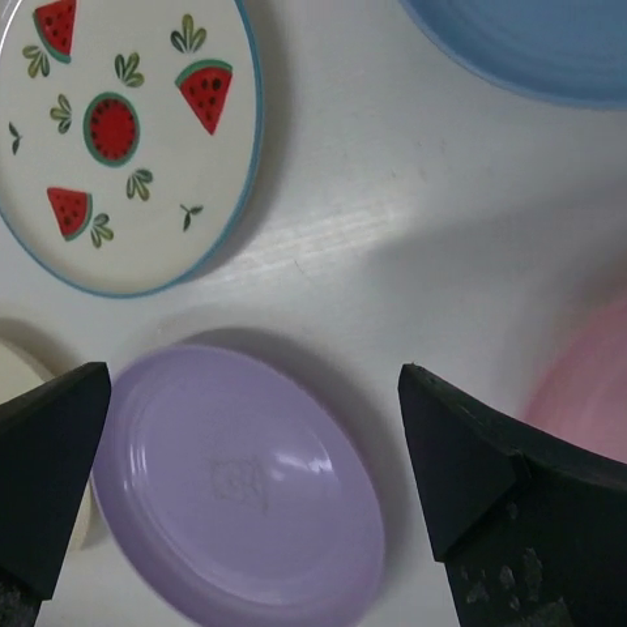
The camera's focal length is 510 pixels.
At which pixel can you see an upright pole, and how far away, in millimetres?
Not in view

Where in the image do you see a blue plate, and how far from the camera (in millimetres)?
[574, 45], 191mm

